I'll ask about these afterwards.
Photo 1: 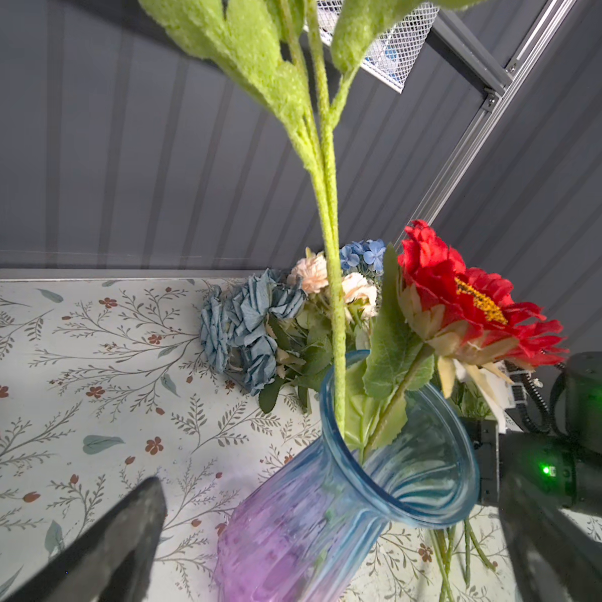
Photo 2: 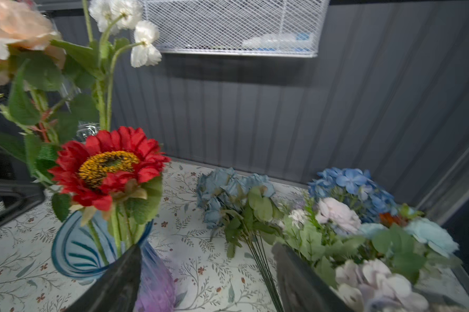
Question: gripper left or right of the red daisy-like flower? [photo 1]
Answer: left

